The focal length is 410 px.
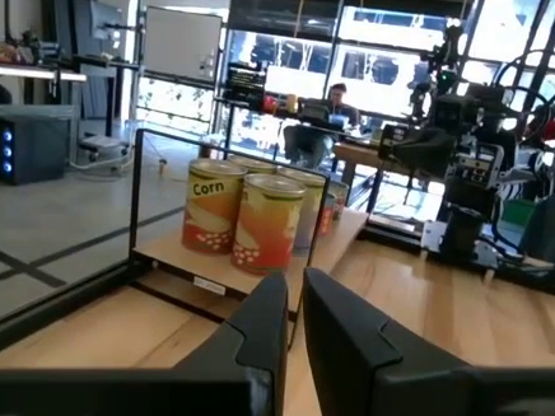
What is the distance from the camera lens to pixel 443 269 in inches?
27.55

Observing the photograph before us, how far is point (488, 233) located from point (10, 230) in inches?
92.58

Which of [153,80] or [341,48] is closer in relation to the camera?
[341,48]

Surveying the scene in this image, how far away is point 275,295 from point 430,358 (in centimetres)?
3.5

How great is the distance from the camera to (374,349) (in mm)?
65

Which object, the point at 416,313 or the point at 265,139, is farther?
the point at 265,139

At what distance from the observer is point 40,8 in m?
3.72

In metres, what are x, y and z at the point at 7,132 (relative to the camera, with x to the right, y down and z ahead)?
(-1.845, -0.512, 2.697)

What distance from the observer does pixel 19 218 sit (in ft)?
7.74

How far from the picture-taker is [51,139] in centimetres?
298.1

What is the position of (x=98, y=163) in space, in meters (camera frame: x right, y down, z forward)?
(-1.554, -0.386, 3.491)

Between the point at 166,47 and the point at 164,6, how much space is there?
16.00 inches

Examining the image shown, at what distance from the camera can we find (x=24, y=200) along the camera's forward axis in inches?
103.20

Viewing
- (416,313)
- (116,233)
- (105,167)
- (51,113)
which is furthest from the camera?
(105,167)

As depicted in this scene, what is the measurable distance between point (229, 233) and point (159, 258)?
8.3 centimetres

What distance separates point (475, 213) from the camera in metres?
0.69

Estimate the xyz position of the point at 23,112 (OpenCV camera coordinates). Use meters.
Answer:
(-1.808, -0.680, 2.826)

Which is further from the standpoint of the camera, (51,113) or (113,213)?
(51,113)

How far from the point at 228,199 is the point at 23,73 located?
3.10 m

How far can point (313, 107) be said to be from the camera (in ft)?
12.20

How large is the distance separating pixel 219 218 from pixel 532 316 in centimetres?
46.0

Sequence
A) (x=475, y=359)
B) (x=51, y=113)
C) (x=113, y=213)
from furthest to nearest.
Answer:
(x=51, y=113), (x=113, y=213), (x=475, y=359)

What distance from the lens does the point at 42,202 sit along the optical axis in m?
2.66
